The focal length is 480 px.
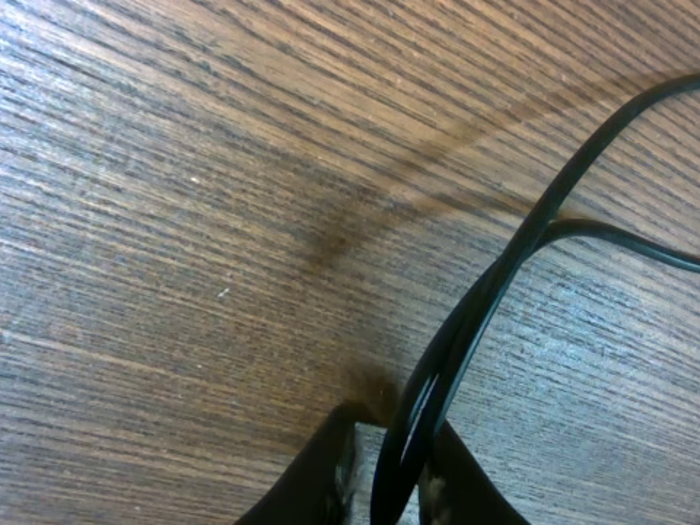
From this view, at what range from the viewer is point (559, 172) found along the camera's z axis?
0.097 meters

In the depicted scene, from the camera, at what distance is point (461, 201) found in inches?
3.69

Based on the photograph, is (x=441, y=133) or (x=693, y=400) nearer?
(x=441, y=133)

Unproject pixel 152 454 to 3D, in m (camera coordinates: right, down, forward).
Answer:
(-0.037, 0.036, 0.091)

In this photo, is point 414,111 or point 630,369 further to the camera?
point 630,369

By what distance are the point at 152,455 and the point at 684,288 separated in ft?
0.407

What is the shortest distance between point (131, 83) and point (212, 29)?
0.016m

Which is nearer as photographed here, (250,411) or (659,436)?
(250,411)

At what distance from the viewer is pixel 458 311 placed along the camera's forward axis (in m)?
0.090

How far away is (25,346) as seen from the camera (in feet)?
0.275

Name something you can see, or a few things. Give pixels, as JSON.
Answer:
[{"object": "black cord", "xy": [480, 312]}]

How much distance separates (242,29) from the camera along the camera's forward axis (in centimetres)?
8.1

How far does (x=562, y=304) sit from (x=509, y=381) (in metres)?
0.021

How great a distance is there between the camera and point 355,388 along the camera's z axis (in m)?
0.097

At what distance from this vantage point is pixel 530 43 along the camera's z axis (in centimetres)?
9.0

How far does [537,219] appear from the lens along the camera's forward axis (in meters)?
0.096

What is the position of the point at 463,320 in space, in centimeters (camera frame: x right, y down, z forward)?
(2.1, 1.1, 8.7)
